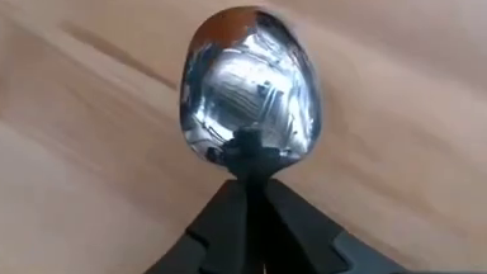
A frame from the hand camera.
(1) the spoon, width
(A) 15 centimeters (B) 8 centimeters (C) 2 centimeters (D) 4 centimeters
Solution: D
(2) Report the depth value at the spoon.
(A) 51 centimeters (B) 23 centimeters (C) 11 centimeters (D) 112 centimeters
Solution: C
